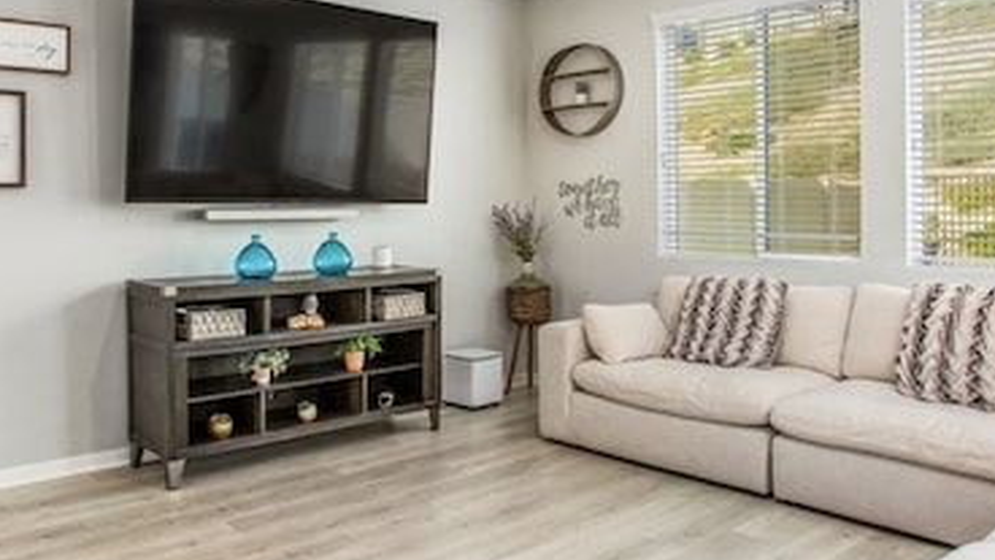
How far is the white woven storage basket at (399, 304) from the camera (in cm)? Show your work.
Endpoints: (372, 307), (427, 301)
Actual size: about 29.1 cm
Size in pixels = sqrt((427 - 372)^2 + (307 - 301)^2) = 55 px
Focal length: about 860 px
Distance from the camera = focal length * actual size / size in pixels = 860 * 29.1 / 55 = 455.0 cm
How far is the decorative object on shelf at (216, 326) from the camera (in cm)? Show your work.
Endpoints: (178, 325), (246, 321)
Actual size: about 30.2 cm
Size in pixels = sqrt((246 - 178)^2 + (325 - 321)^2) = 68 px
Distance from the camera = focal length * actual size / size in pixels = 860 * 30.2 / 68 = 381.9 cm
